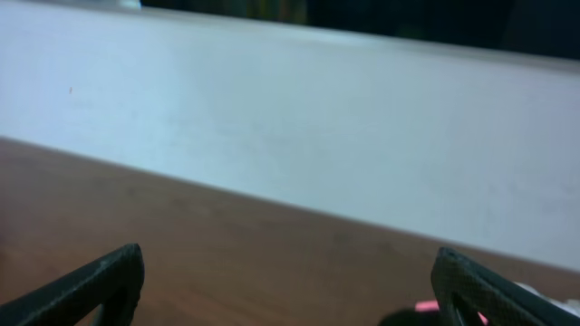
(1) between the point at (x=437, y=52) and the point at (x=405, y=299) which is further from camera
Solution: The point at (x=437, y=52) is further away.
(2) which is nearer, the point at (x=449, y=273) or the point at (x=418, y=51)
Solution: The point at (x=449, y=273).
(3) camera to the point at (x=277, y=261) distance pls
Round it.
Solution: The point at (x=277, y=261) sits about 48 cm away.
